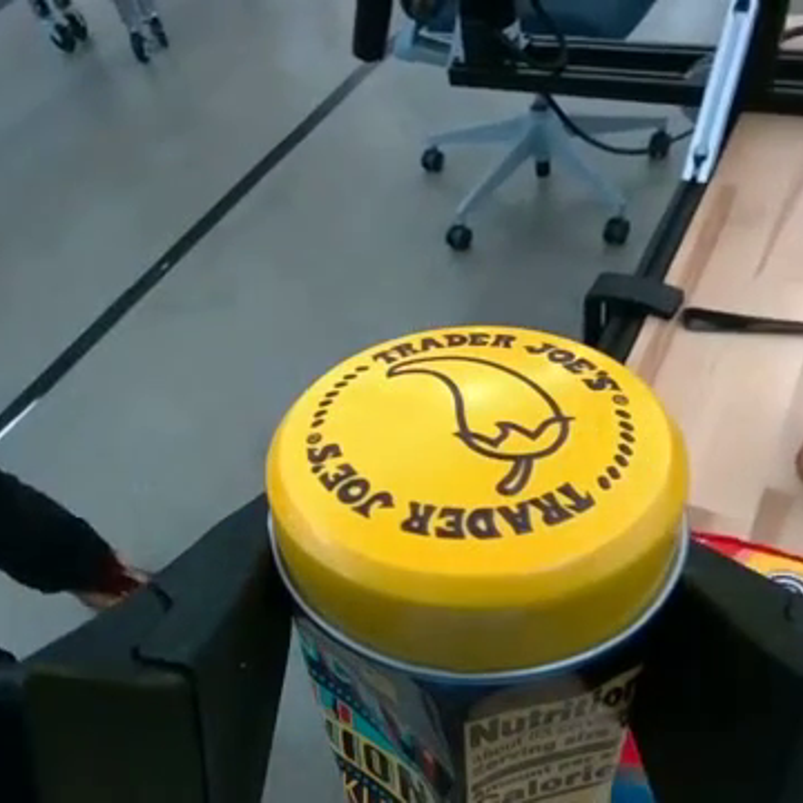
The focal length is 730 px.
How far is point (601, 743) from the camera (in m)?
0.085
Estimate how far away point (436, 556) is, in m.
0.068
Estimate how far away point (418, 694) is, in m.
0.075
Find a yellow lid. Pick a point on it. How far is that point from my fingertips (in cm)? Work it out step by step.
Where the fingertips would meet: pixel (449, 528), depth ≈ 10.9 cm
Yellow lid: pixel (476, 467), depth ≈ 7.5 cm
Forward = object depth - fingertip depth = 7.5 - 10.9 = -3.4 cm
Right of the fingertips ≈ 0.0 cm
Down from the fingertips ≈ -1.2 cm
Straight-line distance = √(forward² + right² + down²) = √((-3.4)² + 0.0² + (-1.2)²) = 3.6 cm
